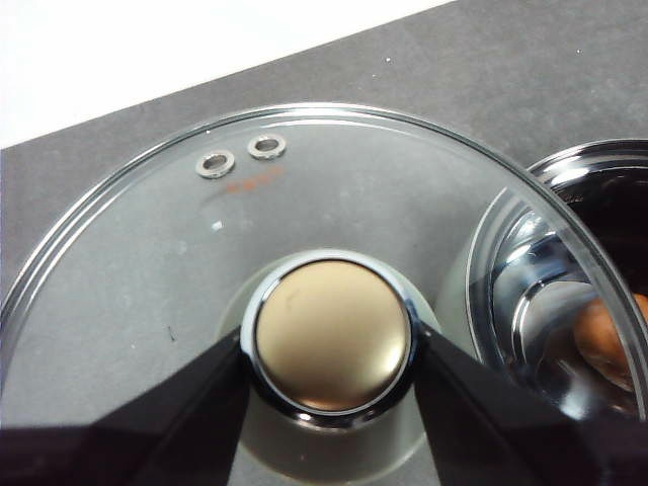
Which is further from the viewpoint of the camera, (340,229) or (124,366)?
(340,229)

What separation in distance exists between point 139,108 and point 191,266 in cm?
22.3

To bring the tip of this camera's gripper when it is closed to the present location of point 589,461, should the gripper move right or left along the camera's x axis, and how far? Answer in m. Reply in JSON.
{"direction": "right", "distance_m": 0.030}

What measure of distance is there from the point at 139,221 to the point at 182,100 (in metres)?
0.163

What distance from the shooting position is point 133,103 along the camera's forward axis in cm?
55.6

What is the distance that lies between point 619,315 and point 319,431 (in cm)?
11.2

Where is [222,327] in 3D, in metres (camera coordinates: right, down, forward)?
(-0.033, 0.025, 0.139)

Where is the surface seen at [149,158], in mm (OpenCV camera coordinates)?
(-71, -33, 179)

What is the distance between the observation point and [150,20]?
1.592ft

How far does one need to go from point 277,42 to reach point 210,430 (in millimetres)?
545

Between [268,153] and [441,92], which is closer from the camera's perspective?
[268,153]

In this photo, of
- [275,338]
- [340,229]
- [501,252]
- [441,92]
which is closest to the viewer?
[275,338]

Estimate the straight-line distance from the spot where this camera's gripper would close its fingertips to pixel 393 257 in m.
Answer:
0.318

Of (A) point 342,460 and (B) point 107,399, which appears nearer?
(A) point 342,460

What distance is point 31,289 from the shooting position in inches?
6.26

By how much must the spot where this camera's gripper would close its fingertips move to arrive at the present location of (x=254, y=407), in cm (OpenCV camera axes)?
(-1.9, 1.4, -1.7)

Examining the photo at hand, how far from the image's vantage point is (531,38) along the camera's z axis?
0.546 meters

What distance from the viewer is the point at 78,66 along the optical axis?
49.8 centimetres

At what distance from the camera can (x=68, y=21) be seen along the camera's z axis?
45.9 centimetres

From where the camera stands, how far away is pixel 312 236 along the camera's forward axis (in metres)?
0.467

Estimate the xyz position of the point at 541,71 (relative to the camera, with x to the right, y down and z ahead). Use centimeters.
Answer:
(23.7, -19.5, 52.2)

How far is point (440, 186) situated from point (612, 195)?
16.9 cm

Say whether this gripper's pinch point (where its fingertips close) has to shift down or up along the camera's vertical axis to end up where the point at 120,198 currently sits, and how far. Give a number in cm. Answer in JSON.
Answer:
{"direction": "up", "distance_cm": 4.4}

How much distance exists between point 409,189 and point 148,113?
1.049 feet

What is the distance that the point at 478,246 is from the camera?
28.5 centimetres

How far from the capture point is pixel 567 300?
13.76 inches

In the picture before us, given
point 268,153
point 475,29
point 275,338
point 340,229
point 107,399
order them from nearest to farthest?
point 275,338, point 268,153, point 107,399, point 340,229, point 475,29
